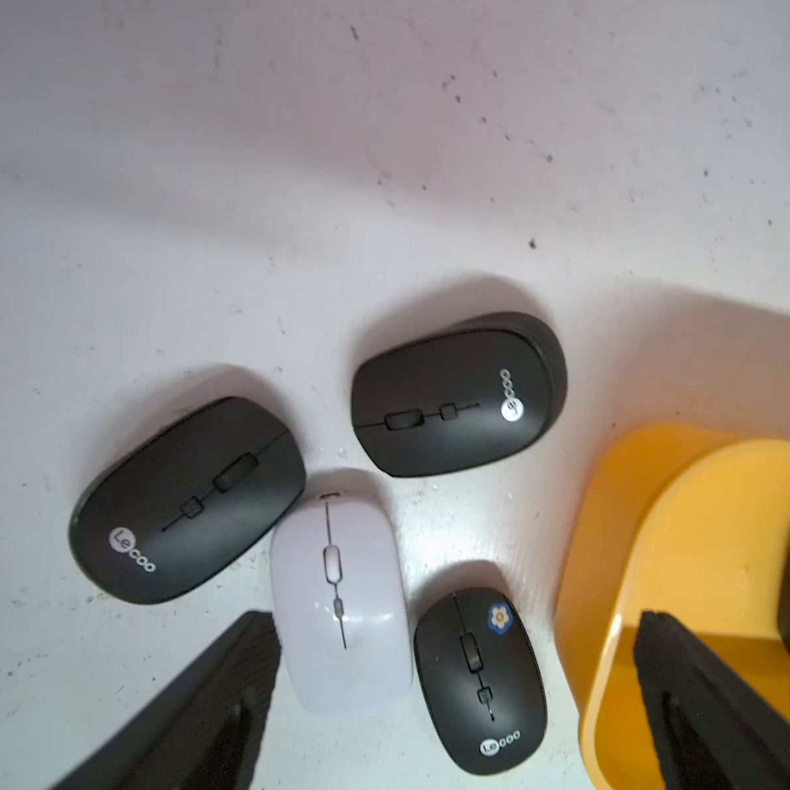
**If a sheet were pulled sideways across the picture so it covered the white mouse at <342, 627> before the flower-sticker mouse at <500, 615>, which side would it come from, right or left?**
Left

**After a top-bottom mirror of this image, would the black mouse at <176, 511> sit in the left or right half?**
Left

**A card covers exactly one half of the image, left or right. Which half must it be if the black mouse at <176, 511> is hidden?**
Left

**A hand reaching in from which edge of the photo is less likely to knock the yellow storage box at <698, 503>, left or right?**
Left

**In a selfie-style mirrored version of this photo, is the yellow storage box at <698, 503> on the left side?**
Yes

